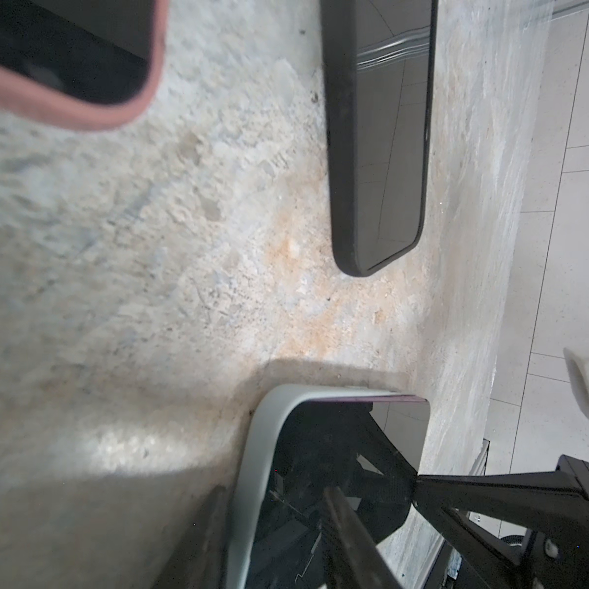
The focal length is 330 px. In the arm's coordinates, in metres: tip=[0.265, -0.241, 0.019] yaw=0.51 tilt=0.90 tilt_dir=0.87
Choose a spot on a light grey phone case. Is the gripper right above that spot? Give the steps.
Light grey phone case: at (247, 459)
Spot straight below the gripper: (268, 500)
Offset right in the image ≈ -0.001 m
Offset up in the image ≈ 0.010 m
Image right, in the arm's axes = (cos(yaw), sin(yaw)) = (cos(0.51), sin(0.51)) = (0.873, 0.488)
Image up, in the arm's axes = (-sin(yaw), cos(yaw)) = (-0.488, 0.873)
Move = offset right × image right + offset up × image up = -0.001 × (0.873, 0.488) + 0.010 × (-0.488, 0.873) = (-0.006, 0.008) m
Target = tip + move = (0.265, -0.241) + (-0.006, 0.008) = (0.259, -0.233) m
Length of the move = √((-0.006)² + 0.008²) = 0.010 m
Lined up (within 0.02 m)? 0.010 < 0.02, so yes
